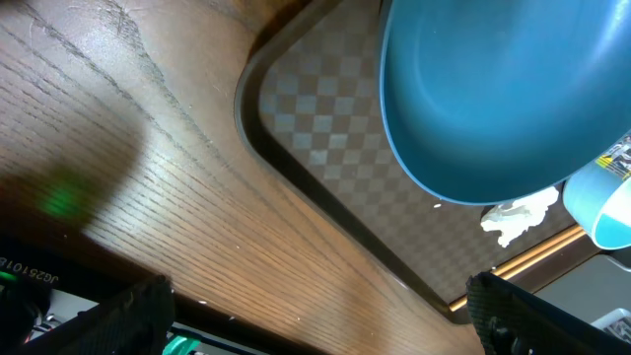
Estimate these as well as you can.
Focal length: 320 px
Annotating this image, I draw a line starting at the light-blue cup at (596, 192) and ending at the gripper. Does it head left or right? left
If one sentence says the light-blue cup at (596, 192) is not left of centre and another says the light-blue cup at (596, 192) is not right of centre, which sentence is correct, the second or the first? the first
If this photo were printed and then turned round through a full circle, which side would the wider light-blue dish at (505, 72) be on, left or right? right
